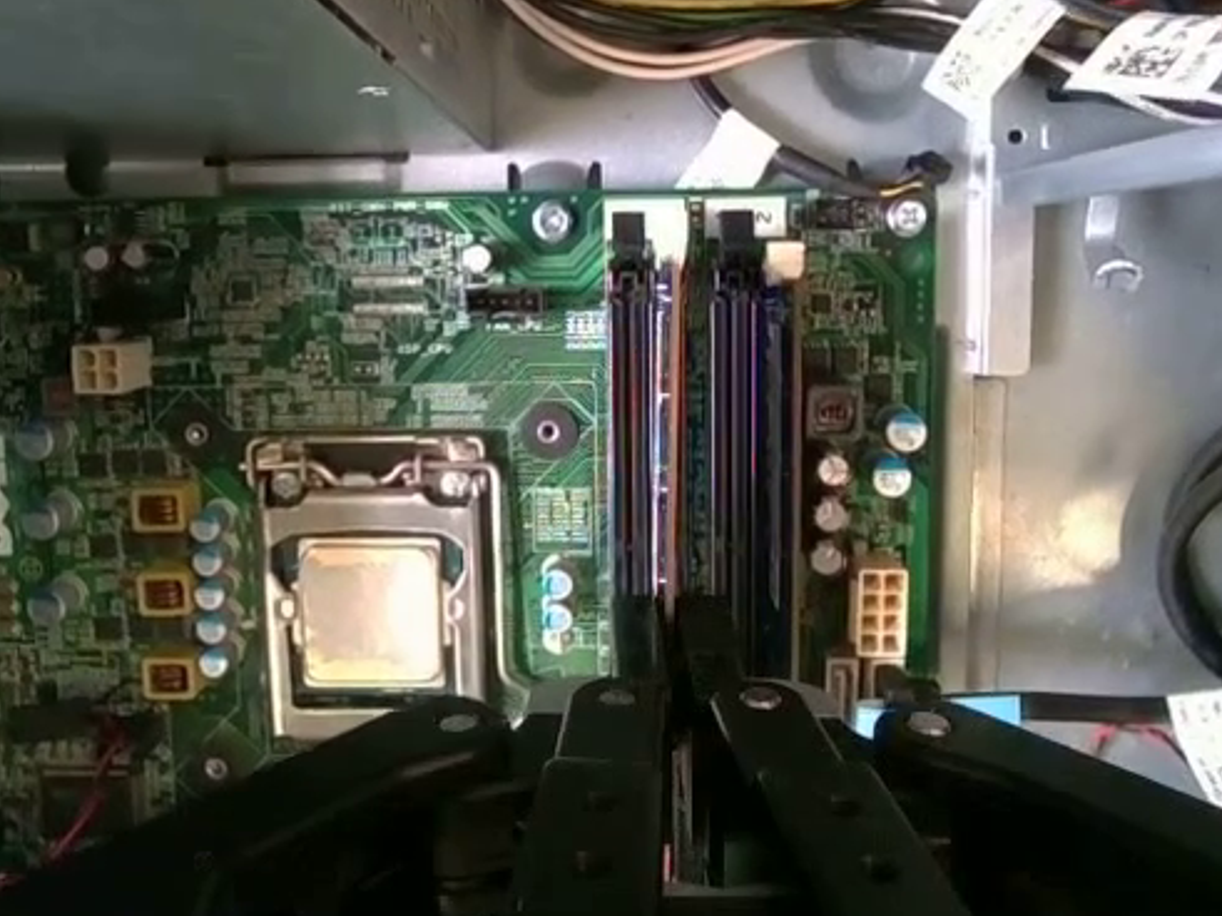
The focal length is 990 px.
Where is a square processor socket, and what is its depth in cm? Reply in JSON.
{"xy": [369, 628], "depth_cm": 20.8}
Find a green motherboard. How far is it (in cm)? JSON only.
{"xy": [220, 479], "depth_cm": 20.8}
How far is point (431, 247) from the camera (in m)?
0.20
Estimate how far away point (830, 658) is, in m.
0.20
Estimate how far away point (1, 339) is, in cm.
20.8
